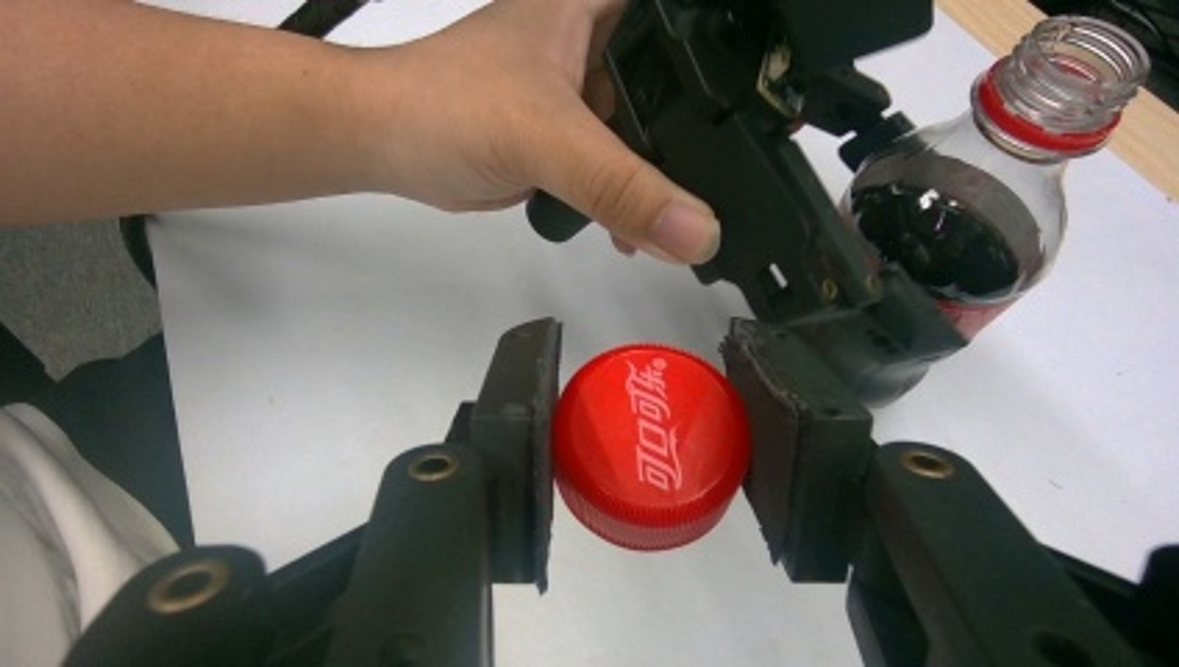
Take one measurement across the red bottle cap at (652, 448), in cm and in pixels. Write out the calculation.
Real size ~ 2.8 cm
Edges: (652, 346), (652, 548)
Apparent size = 548 - 346 = 202 px
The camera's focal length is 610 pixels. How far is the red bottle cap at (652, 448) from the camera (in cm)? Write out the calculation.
Depth = focal length * real size / apparent size = 610 * 2.8 / 202 = 8.5 cm
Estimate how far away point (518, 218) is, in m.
0.303
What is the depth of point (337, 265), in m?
0.288
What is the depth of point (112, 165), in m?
0.195
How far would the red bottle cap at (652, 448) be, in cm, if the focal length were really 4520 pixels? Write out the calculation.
Depth = focal length * real size / apparent size = 4520 * 2.8 / 202 = 62.7 cm
